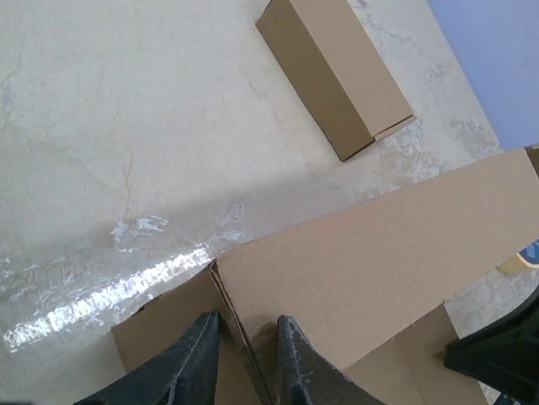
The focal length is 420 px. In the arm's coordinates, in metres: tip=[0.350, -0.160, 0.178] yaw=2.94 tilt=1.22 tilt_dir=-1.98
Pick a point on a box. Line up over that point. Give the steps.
Box: pixel (313, 33)
Spot straight below the gripper: (246, 322)
Error right in the image ≈ 0.134 m
Error up in the image ≈ 0.318 m
Image right, in the arm's axes = (cos(yaw), sin(yaw)) = (cos(2.94), sin(2.94)) = (-0.980, 0.200)
Image up, in the arm's axes = (-sin(yaw), cos(yaw)) = (-0.200, -0.980)
Move = error right × image right + error up × image up = 0.134 × (-0.980, 0.200) + 0.318 × (-0.200, -0.980) = (-0.195, -0.285) m
New position = tip + move = (0.350, -0.160) + (-0.195, -0.285) = (0.155, -0.445) m
Distance to move = √((-0.195)² + (-0.285)²) = 0.345 m
Lined up before moving (within 0.02 m)? 0.345 ≥ 0.02, so no
